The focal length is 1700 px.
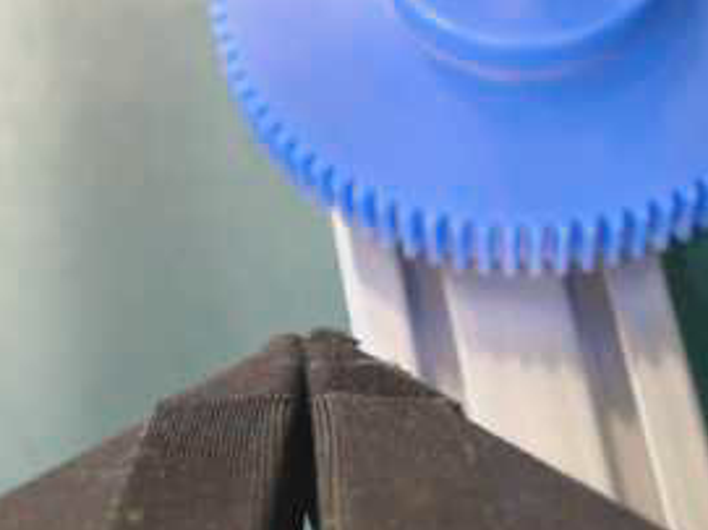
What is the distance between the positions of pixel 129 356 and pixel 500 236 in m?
0.090

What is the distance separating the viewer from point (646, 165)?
0.976 ft

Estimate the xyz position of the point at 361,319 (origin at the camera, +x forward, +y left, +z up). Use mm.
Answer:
(321, -1, -10)

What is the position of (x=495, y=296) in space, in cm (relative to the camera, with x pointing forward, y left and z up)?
(31.9, -2.6, -0.6)

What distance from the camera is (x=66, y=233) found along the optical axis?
362 millimetres

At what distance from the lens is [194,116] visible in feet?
1.224

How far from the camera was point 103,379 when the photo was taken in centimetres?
34.5

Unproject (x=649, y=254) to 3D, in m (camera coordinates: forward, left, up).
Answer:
(0.319, -0.055, 0.002)

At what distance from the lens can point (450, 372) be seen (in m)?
0.320

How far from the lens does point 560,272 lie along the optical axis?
318mm

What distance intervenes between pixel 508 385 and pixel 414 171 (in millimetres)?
43

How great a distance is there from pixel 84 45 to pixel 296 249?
7.3 centimetres

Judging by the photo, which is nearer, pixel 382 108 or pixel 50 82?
pixel 382 108

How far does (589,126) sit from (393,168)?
0.035 metres

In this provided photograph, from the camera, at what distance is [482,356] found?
0.314 metres

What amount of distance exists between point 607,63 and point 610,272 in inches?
1.56

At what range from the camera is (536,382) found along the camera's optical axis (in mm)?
310

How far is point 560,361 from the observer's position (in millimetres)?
312
